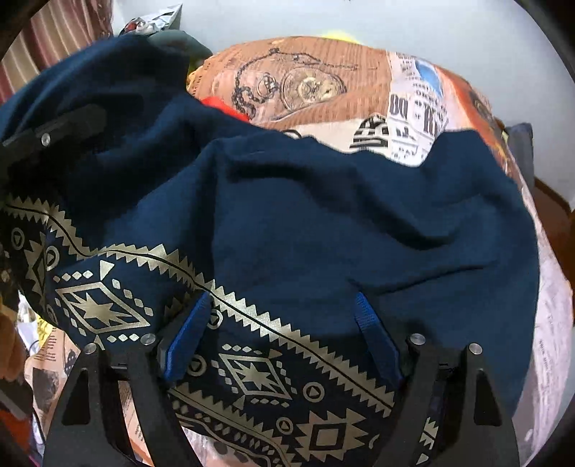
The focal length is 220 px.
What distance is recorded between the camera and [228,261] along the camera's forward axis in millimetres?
114

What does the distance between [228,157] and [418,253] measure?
11.9cm

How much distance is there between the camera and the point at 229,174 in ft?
0.404

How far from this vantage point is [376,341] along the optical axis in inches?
3.06

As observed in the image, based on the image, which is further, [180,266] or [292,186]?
[292,186]

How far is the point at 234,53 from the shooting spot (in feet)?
1.210

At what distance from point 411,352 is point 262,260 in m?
0.081

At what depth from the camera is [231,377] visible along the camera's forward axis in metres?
0.092

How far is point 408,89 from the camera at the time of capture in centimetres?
25.8

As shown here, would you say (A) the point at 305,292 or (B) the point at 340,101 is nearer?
(A) the point at 305,292

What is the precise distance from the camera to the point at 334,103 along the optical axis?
0.311m

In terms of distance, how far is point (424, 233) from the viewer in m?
0.097

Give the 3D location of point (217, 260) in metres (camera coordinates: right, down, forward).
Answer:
(-0.034, 0.013, 0.116)

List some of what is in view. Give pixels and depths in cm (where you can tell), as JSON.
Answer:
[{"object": "bed", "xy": [323, 93], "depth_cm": 35.3}, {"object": "navy garment", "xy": [323, 223], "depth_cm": 11.4}, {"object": "black bar", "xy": [54, 129]}]

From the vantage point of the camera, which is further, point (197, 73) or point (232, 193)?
point (197, 73)

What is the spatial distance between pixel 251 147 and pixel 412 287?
0.121m

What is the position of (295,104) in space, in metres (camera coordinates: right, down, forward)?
(0.028, -0.250, 0.366)

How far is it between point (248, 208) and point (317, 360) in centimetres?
8.6
